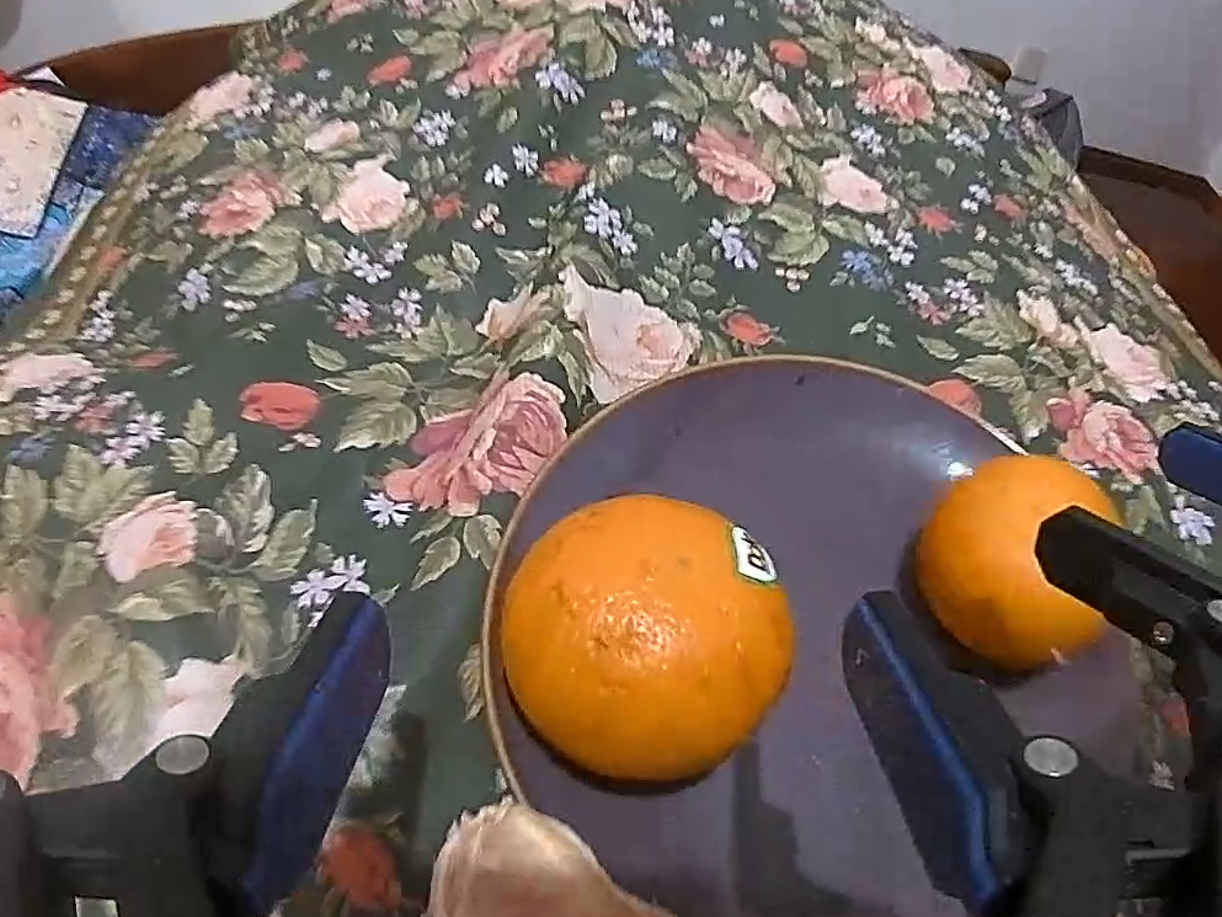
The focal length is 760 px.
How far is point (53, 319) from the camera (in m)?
0.31
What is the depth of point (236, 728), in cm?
7.5
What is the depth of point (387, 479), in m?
0.22
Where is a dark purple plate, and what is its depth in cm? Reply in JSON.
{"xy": [791, 427], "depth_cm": 23.9}
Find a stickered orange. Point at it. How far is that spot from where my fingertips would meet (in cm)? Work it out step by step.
Where the fingertips would meet: at (618, 604), depth ≈ 13.1 cm
Stickered orange: at (646, 639), depth ≈ 14.5 cm
Forward = object depth - fingertip depth = 14.5 - 13.1 = 1.4 cm
Right of the fingertips ≈ 0.6 cm
Down from the fingertips ≈ 1.1 cm
Total distance = √(forward² + right² + down²) = √(1.4² + 0.6² + 1.1²) = 1.9 cm
